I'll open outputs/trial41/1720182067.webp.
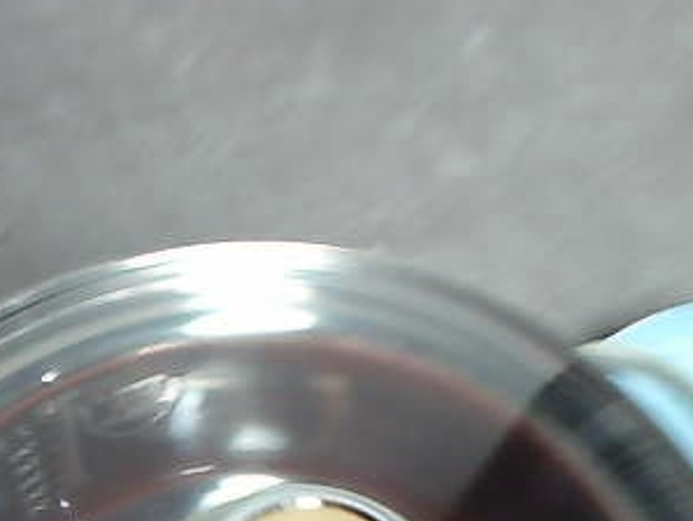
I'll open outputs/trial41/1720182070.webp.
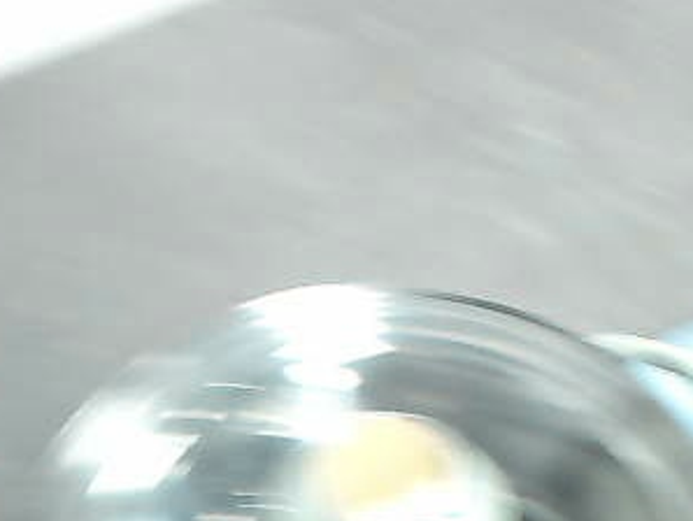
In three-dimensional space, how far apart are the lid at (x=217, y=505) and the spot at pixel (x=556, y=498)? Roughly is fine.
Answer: ~13 centimeters
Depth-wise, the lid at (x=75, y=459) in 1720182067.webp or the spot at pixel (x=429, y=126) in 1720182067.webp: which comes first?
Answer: the lid at (x=75, y=459) in 1720182067.webp
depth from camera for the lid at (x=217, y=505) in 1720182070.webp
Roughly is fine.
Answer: ~39 centimeters
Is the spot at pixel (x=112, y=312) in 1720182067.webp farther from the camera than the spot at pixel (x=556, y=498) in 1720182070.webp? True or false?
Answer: false
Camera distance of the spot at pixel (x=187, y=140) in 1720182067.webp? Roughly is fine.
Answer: ~50 centimeters
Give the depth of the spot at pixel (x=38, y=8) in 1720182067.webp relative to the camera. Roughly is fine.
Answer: ~54 centimeters
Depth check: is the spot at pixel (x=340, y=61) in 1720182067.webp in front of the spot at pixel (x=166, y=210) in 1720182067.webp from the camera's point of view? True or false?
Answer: false
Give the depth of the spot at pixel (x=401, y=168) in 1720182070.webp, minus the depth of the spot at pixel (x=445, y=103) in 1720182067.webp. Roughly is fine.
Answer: 15 centimeters
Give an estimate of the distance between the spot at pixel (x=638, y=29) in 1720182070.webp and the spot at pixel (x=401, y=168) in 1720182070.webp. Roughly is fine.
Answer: ~22 centimeters
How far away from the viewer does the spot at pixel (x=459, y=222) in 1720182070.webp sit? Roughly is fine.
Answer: ~65 centimeters
